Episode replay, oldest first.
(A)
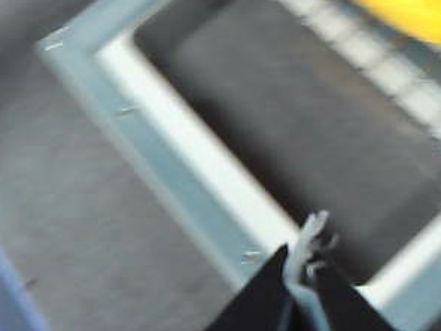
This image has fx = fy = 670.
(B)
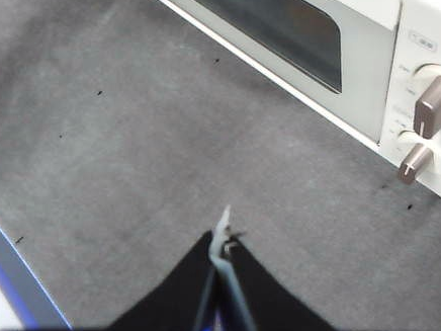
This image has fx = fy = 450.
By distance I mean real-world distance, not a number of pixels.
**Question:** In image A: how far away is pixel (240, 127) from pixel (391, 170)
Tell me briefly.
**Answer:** ~101 mm

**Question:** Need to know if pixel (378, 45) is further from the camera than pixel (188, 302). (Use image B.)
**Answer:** Yes.

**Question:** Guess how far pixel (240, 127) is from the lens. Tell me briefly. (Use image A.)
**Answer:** It's roughly 430 mm from the lens.

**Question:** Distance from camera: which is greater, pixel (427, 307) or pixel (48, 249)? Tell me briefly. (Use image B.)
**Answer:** Probably pixel (48, 249).

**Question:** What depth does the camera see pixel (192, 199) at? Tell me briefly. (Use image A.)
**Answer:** Somewhere near 391 mm.

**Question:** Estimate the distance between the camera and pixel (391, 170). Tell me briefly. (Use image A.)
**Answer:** The camera is 388 mm from pixel (391, 170).

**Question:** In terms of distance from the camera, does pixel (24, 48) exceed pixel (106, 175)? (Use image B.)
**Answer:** Yes.

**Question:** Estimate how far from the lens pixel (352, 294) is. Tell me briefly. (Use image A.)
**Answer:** The camera is 106 mm from pixel (352, 294).

